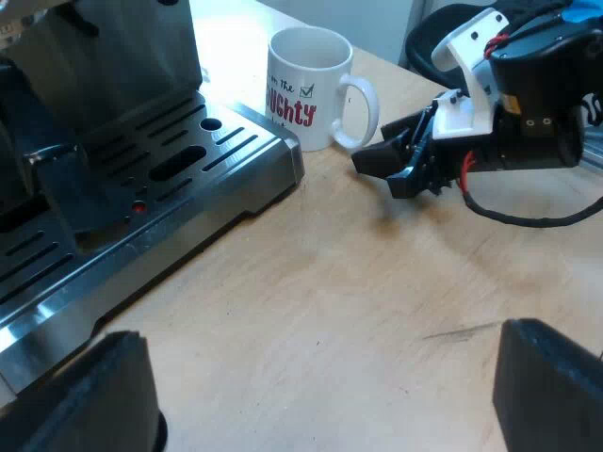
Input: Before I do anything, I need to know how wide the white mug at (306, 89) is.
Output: 0.102 metres
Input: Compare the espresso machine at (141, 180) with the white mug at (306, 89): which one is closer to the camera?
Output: the espresso machine
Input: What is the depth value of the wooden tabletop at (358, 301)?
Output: 0.451 metres
